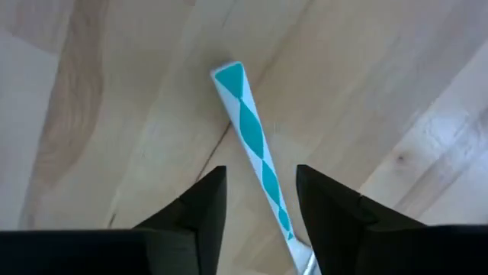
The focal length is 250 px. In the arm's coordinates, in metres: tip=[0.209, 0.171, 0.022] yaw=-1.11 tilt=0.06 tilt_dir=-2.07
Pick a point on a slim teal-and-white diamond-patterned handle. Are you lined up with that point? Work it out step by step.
Slim teal-and-white diamond-patterned handle: pixel (252, 141)
Going straight down, the gripper lands at: (262, 154)
Gap right in the image ~ -0.006 m
Gap up in the image ~ 0.008 m
Image right, in the arm's axes = (cos(yaw), sin(yaw)) = (cos(-1.11), sin(-1.11)) = (0.445, -0.896)
Image up, in the arm's axes = (-sin(yaw), cos(yaw)) = (0.896, 0.445)
Move = gap right * image right + gap up * image up = -0.006 * (0.445, -0.896) + 0.008 * (0.896, 0.445) = (0.004, 0.009) m
Target = tip + move = (0.209, 0.171) + (0.004, 0.009) = (0.213, 0.180) m
Length of the move = sqrt(0.004**2 + 0.009**2) = 0.010 m
Lined up (within 0.02 m)? 0.010 < 0.02, so yes
